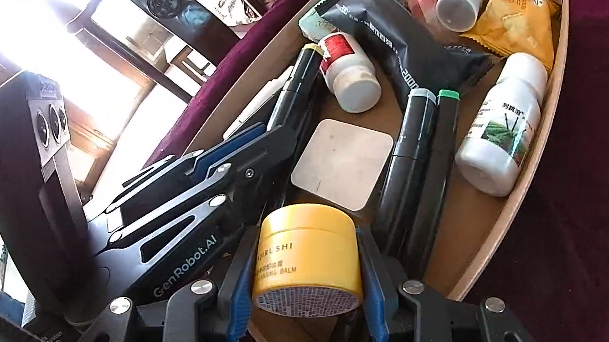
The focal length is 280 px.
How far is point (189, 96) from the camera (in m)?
0.733
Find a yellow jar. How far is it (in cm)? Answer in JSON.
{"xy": [308, 264], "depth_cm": 8.7}
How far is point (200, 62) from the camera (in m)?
1.661
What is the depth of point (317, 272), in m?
0.086
